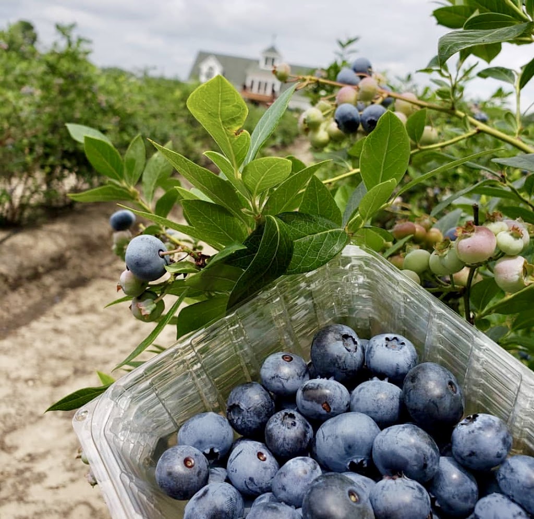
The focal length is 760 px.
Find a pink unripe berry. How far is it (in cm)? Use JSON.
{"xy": [474, 244], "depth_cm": 23.1}
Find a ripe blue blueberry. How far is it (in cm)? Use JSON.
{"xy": [433, 397], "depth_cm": 21.4}
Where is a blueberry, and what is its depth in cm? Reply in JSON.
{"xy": [346, 442], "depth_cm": 21.6}
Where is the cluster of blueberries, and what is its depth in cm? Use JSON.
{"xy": [352, 106], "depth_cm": 33.7}
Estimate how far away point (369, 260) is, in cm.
24.8
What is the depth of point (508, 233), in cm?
23.4
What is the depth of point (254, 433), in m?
0.233
